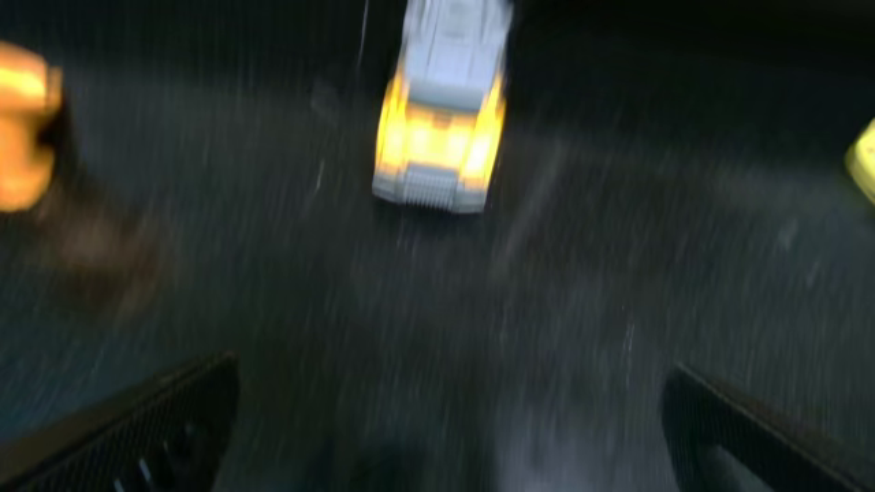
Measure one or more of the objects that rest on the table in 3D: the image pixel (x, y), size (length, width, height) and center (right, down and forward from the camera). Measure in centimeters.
yellow object: [466, 144]; [5.5, 3.6, 5.7]; [-0.1, -4.5, 21.9] cm

